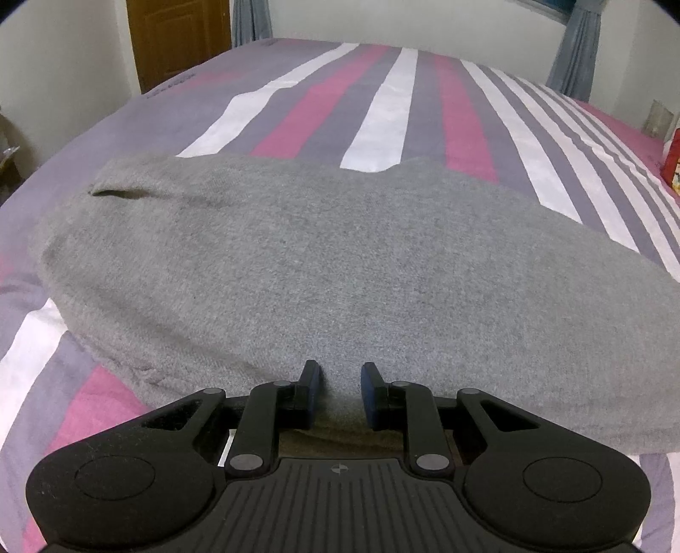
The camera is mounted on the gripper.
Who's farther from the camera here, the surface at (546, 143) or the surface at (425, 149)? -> the surface at (546, 143)
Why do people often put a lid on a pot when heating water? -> The lid keeps heat in, so the water boils sooner.
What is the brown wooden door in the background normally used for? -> It is used to enter or leave a room and to close it off.
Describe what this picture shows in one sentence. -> A black two-fingered gripper is in front of a piece of gray fabric spread on a bed with purple, pink and white stripes, with a brown door and curtains in the background.
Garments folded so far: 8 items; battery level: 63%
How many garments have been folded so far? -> 8 items
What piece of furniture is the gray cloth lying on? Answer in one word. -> Bed
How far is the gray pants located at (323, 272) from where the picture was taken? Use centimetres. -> around 18.4 centimeters
